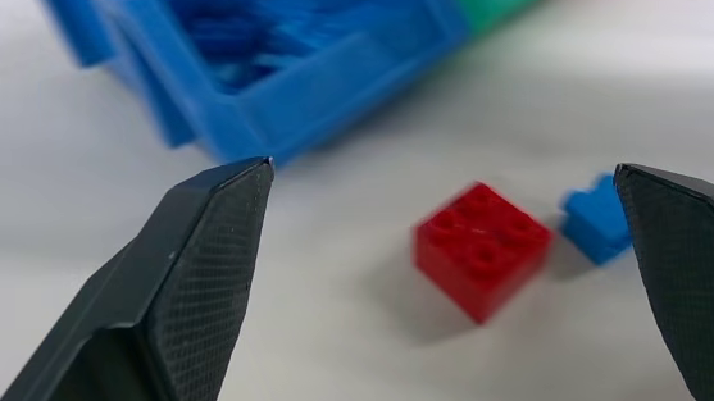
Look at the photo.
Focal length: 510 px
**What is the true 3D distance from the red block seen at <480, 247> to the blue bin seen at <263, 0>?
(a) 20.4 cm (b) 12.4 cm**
(a)

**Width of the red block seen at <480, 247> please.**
3.3 cm

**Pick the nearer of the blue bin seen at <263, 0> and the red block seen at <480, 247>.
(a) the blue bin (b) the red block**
(b)

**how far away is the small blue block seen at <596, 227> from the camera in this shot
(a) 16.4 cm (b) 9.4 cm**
(a)

